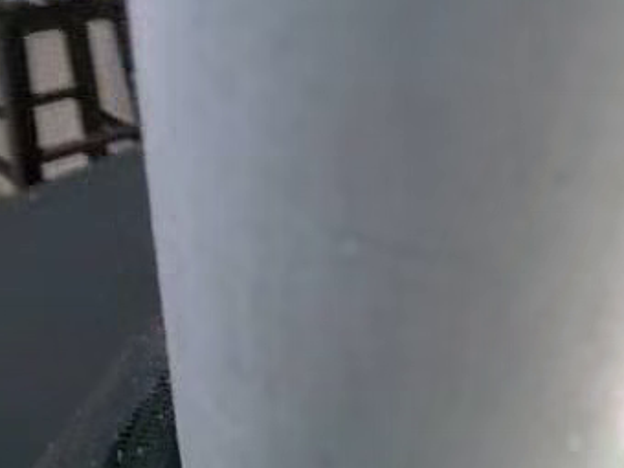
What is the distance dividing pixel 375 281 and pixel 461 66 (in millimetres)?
15

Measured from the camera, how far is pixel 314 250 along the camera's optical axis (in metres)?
0.05

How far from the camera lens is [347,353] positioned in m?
0.05

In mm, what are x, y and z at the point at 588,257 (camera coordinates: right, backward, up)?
(18, -50, -2)

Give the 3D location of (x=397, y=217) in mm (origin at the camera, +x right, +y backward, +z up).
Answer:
(5, -48, 1)

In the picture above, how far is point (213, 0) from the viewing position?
1.81 inches

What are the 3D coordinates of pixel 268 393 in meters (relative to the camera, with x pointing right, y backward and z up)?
(-0.003, -0.051, -0.011)

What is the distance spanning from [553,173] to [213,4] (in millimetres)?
23

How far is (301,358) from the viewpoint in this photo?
5.1 cm

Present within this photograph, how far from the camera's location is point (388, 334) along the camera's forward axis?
0.05 metres

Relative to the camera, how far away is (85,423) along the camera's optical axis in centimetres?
6.7

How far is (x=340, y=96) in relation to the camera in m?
0.04

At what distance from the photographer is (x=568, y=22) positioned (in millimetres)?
42

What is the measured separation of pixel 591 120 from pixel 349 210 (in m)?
0.02

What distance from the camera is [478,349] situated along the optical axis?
0.167 feet

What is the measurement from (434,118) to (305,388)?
0.79 inches
